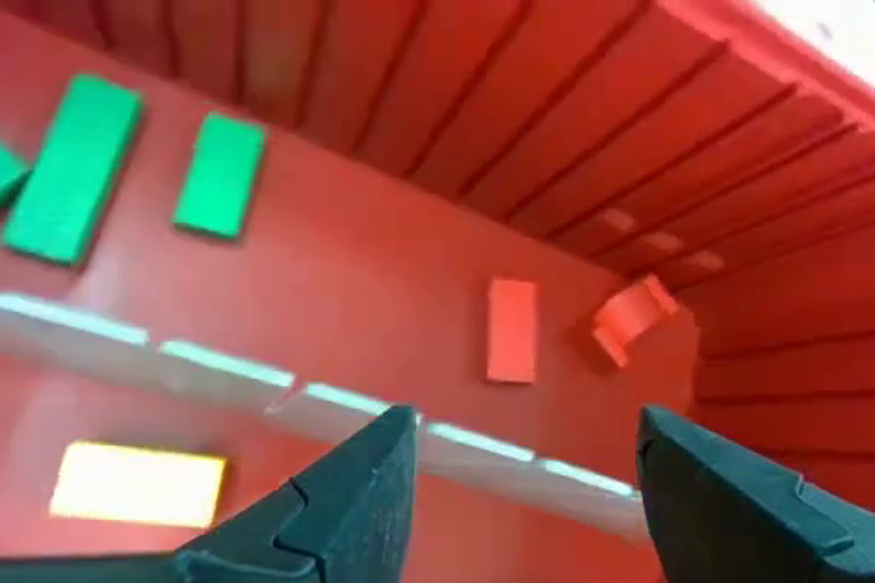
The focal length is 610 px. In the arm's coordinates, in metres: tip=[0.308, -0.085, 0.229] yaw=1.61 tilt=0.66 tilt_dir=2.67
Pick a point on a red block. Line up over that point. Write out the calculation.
Red block: at (513, 294)
Where the gripper would land: (451, 440)
Error right in the picture ≈ 0.092 m
Error up in the picture ≈ 0.090 m
Picture right, in the arm's axes = (cos(yaw), sin(yaw)) = (cos(1.61), sin(1.61)) = (-0.039, 0.999)
Picture up, in the arm's axes = (-sin(yaw), cos(yaw)) = (-0.999, -0.039)
Move = error right × picture right + error up × picture up = 0.092 × (-0.039, 0.999) + 0.090 × (-0.999, -0.039) = (-0.093, 0.088) m
Target = tip + move = (0.308, -0.085) + (-0.093, 0.088) = (0.215, 0.003) m
Length of the move = √((-0.093)² + 0.088²) = 0.128 m
Lined up before the move (within 0.02 m)? 0.128 ≥ 0.02, so no
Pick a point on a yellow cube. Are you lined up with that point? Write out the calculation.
Yellow cube: at (125, 483)
Where the gripper would land: (451, 440)
Error right in the picture ≈ -0.097 m
Error up in the picture ≈ -0.016 m
Picture right, in the arm's axes = (cos(yaw), sin(yaw)) = (cos(1.61), sin(1.61)) = (-0.039, 0.999)
Picture up, in the arm's axes = (-sin(yaw), cos(yaw)) = (-0.999, -0.039)
Move = error right × picture right + error up × picture up = -0.097 × (-0.039, 0.999) + (-0.016) × (-0.999, -0.039) = (0.020, -0.096) m
Target = tip + move = (0.308, -0.085) + (0.020, -0.096) = (0.328, -0.181) m
Length of the move = √(0.020² + (-0.096)²) = 0.098 m
Lined up (within 0.02 m)? 0.098 ≥ 0.02, so no
